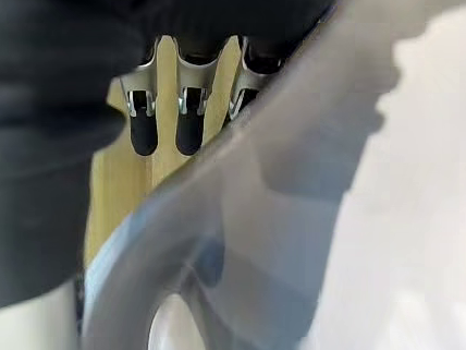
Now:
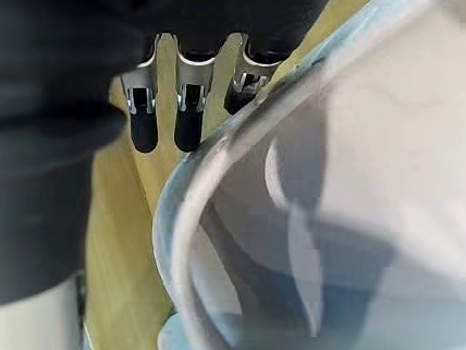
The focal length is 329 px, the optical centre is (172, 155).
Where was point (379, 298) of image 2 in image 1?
out of view
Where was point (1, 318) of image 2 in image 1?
on the gripper
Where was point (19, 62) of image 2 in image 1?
on the gripper
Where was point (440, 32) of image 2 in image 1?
out of view
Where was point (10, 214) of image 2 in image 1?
on the gripper
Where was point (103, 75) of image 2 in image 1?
on the gripper
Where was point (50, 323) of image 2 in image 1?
on the gripper
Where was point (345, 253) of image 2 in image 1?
out of view
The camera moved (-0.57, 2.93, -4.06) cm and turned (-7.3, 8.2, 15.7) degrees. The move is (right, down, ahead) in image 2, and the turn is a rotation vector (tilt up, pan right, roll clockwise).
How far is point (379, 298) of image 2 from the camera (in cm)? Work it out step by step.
In image 1: out of view, so can't triangulate
Depth by eye ≈ 13.0 cm
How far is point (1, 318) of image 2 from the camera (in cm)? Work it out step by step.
In image 1: it moves with the camera, so can't triangulate
Depth by eye ≈ 4.5 cm
